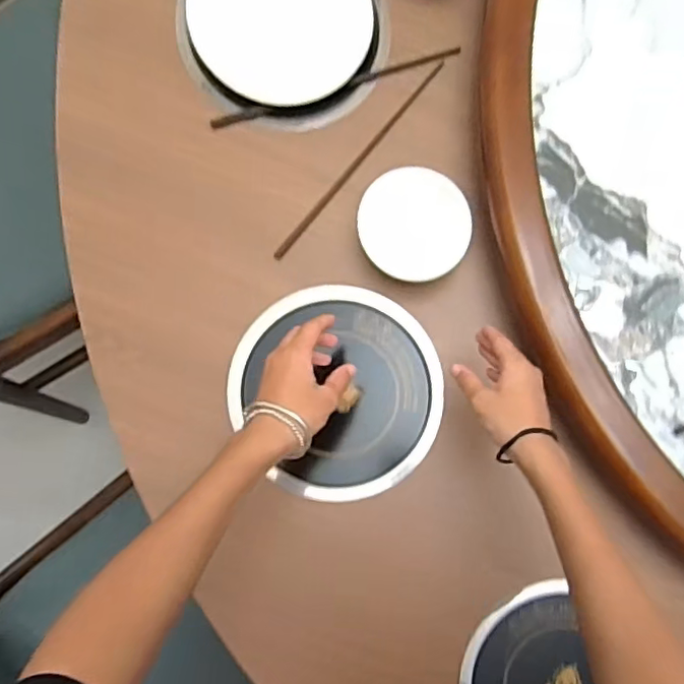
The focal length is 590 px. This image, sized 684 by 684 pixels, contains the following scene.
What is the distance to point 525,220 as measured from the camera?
58.8cm

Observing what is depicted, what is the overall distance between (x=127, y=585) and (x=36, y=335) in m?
0.82

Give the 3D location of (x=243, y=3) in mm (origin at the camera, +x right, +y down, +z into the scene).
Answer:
(-90, -337, 706)

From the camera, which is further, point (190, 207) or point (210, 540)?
point (190, 207)

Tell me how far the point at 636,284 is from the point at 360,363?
31.9 cm

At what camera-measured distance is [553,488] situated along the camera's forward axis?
41.3 centimetres

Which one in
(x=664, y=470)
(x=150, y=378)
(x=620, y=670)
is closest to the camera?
(x=620, y=670)

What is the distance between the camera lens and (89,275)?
67.5 cm

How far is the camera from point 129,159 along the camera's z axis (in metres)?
0.70

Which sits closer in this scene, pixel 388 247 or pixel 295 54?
pixel 388 247

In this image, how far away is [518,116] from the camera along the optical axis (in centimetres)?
60.1

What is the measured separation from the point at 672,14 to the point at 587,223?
0.24 metres

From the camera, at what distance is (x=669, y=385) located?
1.773ft

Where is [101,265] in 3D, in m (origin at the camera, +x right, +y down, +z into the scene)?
(-0.240, -0.067, 0.679)

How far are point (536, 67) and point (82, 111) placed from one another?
18.35 inches

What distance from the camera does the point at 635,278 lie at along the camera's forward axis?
0.56 metres

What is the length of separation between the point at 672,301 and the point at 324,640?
0.51 m

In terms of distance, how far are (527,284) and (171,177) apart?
394 mm

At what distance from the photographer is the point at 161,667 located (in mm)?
967

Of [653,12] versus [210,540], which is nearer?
[210,540]

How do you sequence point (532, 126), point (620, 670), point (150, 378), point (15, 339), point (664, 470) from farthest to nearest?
1. point (15, 339)
2. point (150, 378)
3. point (532, 126)
4. point (664, 470)
5. point (620, 670)

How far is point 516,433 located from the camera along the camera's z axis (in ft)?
1.50

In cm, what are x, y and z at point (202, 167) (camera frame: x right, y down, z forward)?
(-14.0, -17.6, 70.7)
